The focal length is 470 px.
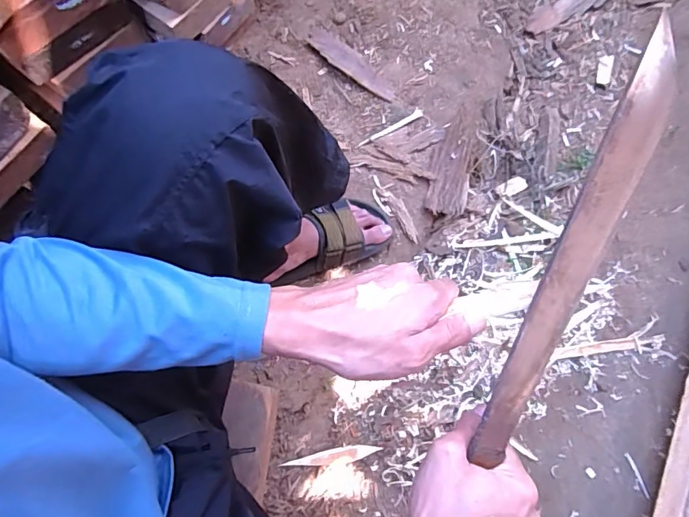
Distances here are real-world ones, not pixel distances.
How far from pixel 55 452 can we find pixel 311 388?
510 mm

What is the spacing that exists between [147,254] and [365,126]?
1.954 feet

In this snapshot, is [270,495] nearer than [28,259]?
No

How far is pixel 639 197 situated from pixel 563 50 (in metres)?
0.359

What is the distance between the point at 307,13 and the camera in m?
0.891

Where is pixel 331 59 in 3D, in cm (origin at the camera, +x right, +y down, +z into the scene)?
(-2.3, -36.6, 86.4)

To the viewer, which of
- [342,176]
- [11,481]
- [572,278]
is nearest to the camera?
[11,481]

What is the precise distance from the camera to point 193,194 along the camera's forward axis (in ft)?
0.999

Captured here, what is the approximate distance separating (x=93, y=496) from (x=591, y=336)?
0.744 metres

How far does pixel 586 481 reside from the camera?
68.8 cm

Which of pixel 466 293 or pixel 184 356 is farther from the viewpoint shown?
pixel 466 293

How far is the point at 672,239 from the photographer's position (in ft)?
2.607

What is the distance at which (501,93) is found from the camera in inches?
36.78

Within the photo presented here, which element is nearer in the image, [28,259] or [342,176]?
[28,259]

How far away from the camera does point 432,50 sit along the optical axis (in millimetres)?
911

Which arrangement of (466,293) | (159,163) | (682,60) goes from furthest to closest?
(682,60), (466,293), (159,163)

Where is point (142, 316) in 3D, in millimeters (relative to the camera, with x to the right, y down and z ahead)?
(-131, 37, 304)

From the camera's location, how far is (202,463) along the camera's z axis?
426 mm

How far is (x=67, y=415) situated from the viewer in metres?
0.295

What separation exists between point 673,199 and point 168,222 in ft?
2.867

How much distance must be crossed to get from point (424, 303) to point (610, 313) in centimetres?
61.1

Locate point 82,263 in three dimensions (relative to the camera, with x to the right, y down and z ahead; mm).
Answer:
(-176, 3, 315)

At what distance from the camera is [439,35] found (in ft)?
3.041
